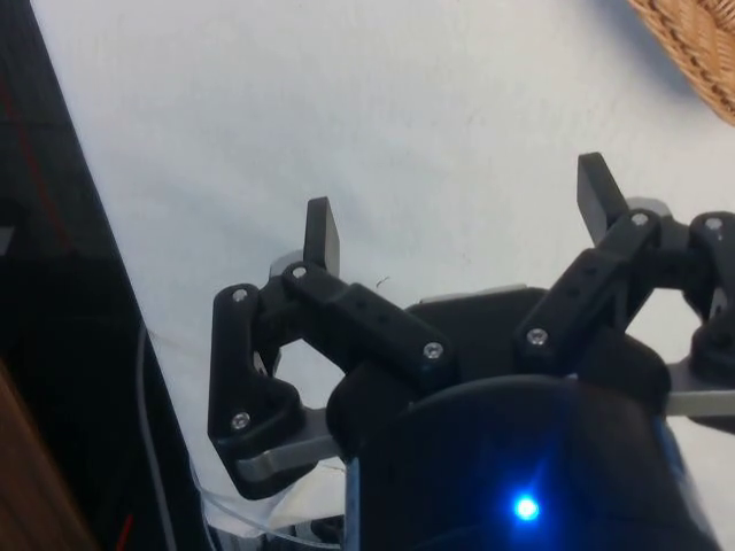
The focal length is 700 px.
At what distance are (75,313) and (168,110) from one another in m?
1.073

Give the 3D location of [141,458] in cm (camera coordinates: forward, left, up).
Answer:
(120.4, 39.0, -29.2)

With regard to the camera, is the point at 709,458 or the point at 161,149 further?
the point at 709,458

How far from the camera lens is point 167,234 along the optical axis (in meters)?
0.610

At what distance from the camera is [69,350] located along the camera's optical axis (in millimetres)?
1415

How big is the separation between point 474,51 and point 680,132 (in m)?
0.163

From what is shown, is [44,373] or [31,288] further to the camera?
[31,288]

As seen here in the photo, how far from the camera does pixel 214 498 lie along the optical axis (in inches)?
33.77

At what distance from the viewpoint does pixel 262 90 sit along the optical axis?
0.517 m

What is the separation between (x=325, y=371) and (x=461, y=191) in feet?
0.812

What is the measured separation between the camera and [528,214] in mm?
567

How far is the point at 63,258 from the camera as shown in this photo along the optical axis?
1.583m

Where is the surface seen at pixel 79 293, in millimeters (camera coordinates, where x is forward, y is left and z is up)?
(1521, 627, -11)

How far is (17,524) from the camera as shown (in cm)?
99.1

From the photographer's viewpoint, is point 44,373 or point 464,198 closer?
point 464,198

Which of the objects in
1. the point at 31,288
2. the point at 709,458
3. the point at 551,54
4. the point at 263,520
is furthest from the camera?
the point at 31,288

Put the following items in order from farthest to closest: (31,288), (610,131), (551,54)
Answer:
(31,288) → (610,131) → (551,54)

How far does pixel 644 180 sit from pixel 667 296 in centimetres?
12.3

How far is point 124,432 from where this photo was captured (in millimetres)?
1266

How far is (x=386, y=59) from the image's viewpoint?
1.624 ft

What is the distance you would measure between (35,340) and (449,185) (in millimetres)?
1170

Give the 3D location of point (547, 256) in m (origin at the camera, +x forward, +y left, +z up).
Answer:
(0.591, -0.150, 0.027)

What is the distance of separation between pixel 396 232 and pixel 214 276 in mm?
175
